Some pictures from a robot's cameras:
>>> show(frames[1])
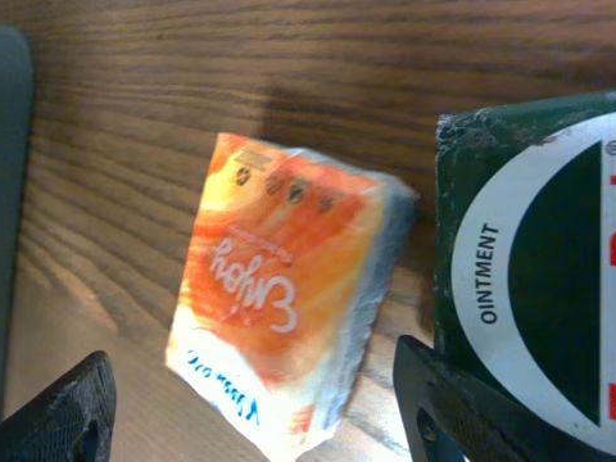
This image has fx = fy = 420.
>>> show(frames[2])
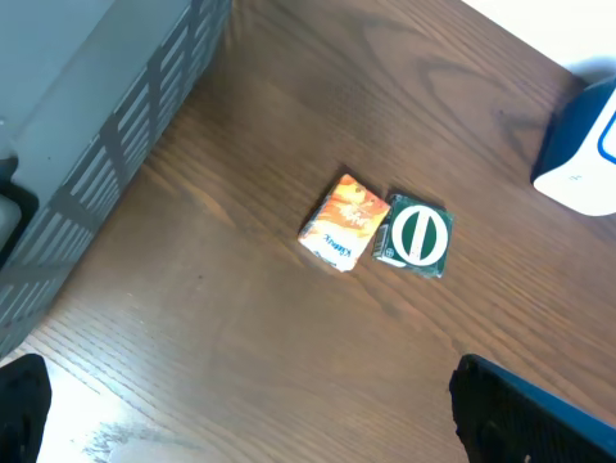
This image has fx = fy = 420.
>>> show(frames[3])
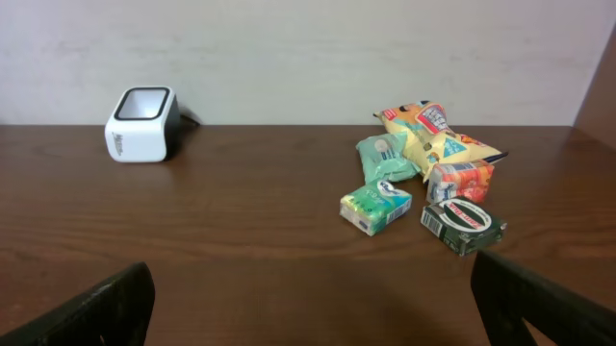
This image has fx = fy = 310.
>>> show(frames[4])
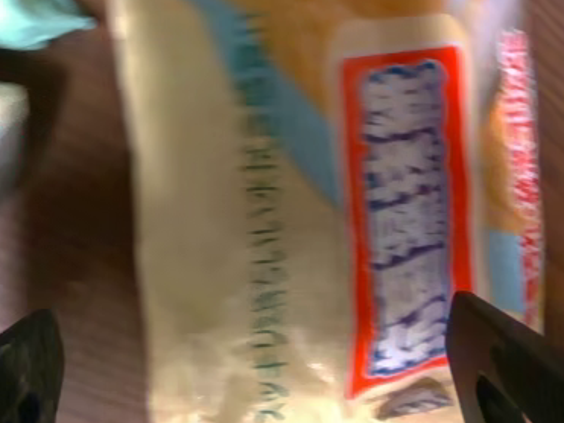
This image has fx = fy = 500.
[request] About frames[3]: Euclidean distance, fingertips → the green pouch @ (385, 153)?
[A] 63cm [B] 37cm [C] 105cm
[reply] [B] 37cm
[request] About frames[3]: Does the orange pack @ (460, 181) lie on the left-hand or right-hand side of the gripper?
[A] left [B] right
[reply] [B] right
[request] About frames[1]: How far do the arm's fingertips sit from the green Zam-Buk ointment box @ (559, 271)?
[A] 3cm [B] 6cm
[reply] [B] 6cm
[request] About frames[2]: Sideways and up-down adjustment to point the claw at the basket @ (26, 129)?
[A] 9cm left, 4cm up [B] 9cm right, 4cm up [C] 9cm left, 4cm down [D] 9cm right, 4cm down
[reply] [A] 9cm left, 4cm up
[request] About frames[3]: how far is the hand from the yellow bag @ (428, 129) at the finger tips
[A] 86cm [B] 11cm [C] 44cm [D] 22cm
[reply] [C] 44cm
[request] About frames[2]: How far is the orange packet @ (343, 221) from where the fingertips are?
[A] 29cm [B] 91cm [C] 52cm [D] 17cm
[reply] [A] 29cm
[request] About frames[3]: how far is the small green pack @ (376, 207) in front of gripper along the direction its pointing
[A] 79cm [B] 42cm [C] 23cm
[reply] [C] 23cm
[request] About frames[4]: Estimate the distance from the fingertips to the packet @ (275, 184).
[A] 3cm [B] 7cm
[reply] [A] 3cm
